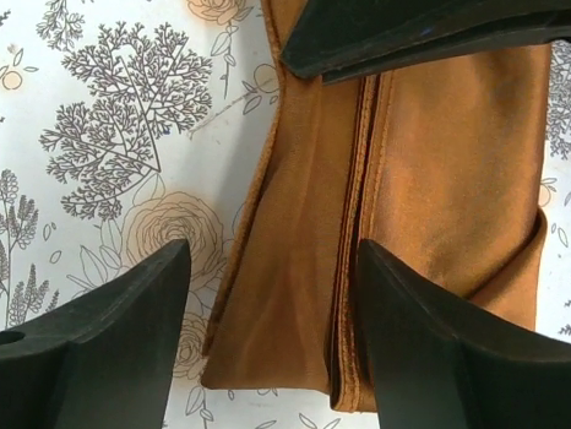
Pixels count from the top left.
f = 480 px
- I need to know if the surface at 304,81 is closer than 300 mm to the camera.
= Yes.
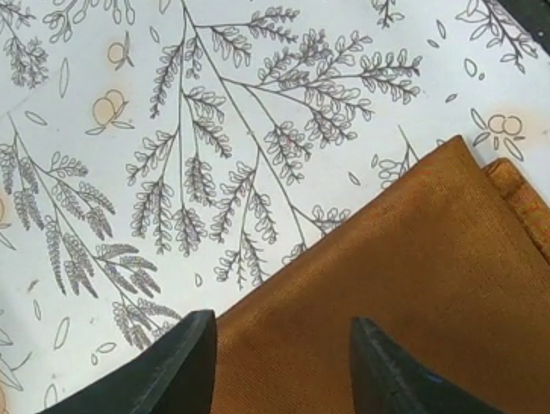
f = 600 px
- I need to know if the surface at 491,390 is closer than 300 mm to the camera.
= Yes.
